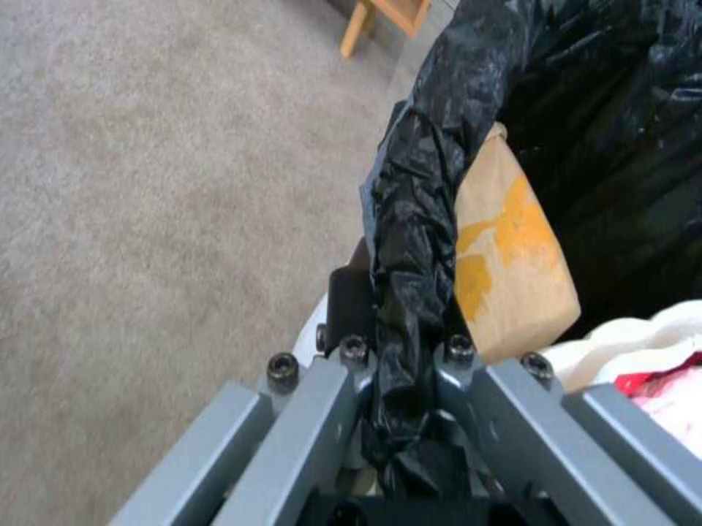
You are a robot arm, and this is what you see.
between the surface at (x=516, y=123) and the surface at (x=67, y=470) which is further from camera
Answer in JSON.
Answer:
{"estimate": "surface at (x=67, y=470)"}
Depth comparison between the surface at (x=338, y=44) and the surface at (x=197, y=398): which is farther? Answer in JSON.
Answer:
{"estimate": "surface at (x=338, y=44)"}
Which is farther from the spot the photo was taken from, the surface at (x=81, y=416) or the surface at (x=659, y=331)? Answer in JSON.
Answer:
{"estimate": "surface at (x=81, y=416)"}
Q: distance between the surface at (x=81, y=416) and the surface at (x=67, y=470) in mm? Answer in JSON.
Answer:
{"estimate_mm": 42}
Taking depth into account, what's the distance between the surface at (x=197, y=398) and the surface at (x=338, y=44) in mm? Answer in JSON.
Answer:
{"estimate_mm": 821}
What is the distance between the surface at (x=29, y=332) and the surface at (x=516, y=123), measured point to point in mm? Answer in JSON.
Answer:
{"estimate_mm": 524}
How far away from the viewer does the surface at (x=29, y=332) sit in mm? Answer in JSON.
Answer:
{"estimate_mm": 411}
